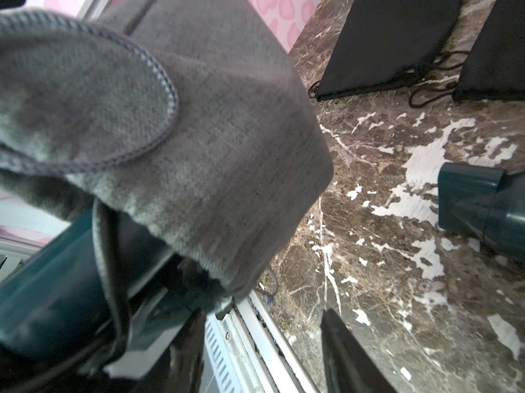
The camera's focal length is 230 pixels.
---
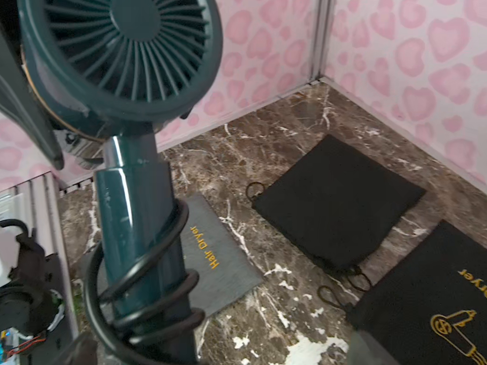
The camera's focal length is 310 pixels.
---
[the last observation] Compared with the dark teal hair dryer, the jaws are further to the right in the image.
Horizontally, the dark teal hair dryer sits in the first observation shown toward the right.
